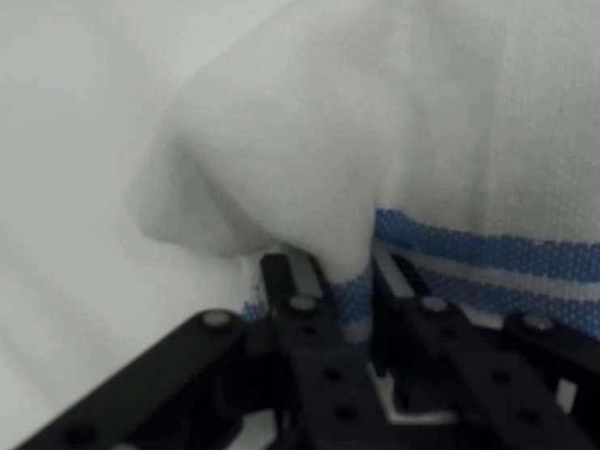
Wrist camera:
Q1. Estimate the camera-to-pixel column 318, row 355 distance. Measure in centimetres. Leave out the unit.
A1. 10.5

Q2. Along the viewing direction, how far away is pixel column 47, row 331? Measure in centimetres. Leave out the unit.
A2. 21.8

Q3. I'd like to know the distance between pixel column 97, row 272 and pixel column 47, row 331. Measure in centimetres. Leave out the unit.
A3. 3.5

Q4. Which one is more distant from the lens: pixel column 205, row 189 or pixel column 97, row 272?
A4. pixel column 97, row 272

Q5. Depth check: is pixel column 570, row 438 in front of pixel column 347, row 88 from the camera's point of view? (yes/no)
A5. Yes

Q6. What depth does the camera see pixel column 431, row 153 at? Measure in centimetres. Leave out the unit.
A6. 15.7

